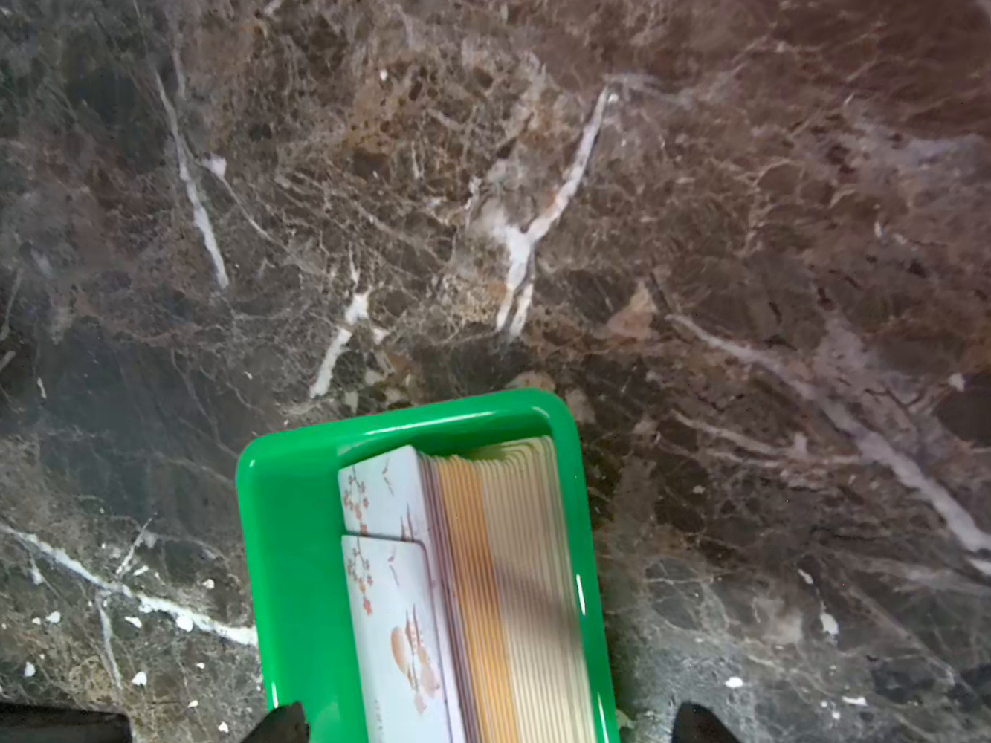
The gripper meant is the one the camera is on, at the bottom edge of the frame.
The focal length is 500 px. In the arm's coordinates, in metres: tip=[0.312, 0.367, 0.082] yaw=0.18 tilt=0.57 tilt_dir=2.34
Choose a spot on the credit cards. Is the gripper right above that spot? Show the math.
Credit cards: at (510, 625)
Spot straight below the gripper: (521, 665)
Offset right in the image: about -0.003 m
Offset up in the image: about 0.009 m
Image right, in the arm's axes = (cos(yaw), sin(yaw)) = (cos(0.18), sin(0.18)) = (0.984, 0.179)
Image up, in the arm's axes = (-sin(yaw), cos(yaw)) = (-0.179, 0.984)
Move = offset right * image right + offset up * image up = -0.003 * (0.984, 0.179) + 0.009 * (-0.179, 0.984) = (-0.005, 0.008) m
Goal = tip + move = (0.312, 0.367) + (-0.005, 0.008) = (0.307, 0.375) m
Length of the move = sqrt((-0.005)^2 + 0.008^2) = 0.009 m
Lined up (within 0.02 m)? 0.009 < 0.02, so yes
